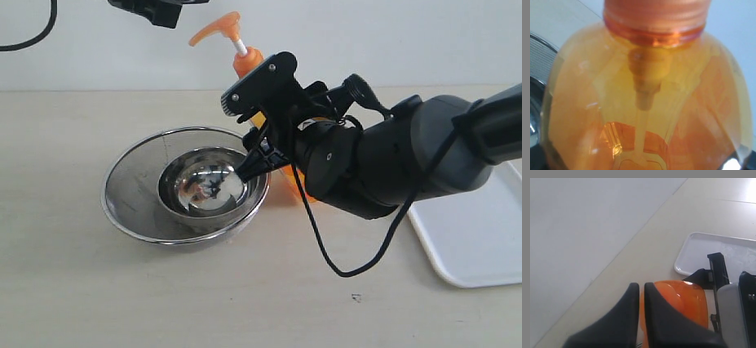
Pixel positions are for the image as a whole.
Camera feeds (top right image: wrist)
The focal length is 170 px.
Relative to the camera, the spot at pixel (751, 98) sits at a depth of 390 millimetres.
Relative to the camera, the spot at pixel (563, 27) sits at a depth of 361 millimetres.
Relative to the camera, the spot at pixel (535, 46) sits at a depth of 211 millimetres.
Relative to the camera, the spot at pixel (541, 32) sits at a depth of 324 millimetres.
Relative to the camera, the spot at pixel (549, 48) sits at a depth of 218 millimetres.
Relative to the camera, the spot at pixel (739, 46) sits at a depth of 345 millimetres.
